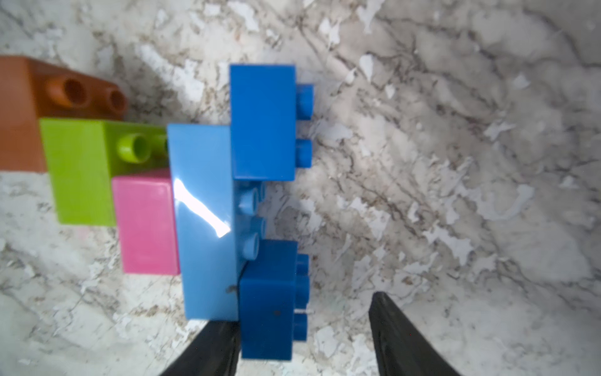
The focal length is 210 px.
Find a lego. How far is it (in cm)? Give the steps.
Position in the image: (142, 192)
Edges: (140, 172), (150, 274)
Apparent span = sqrt((150 - 140)^2 + (274 - 172)^2) = 102 px
Real span ≈ 3.2 cm
Depth = focal length * real span / apparent span = 210 * 3.2 / 102 = 6.6 cm
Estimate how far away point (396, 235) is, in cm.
10.2
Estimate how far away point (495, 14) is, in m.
0.084
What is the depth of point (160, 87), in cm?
9.1
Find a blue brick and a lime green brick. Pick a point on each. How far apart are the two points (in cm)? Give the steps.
Blue brick: at (274, 279), depth ≈ 7.4 cm
Lime green brick: at (92, 150), depth ≈ 6.5 cm
Gap in the image plane ≈ 6.8 cm
Depth gap = 7.4 - 6.5 = 0.9 cm
Distance = sqrt(gap in the image plane^2 + depth gap^2) = sqrt(6.8^2 + 0.9^2) = 6.9 cm
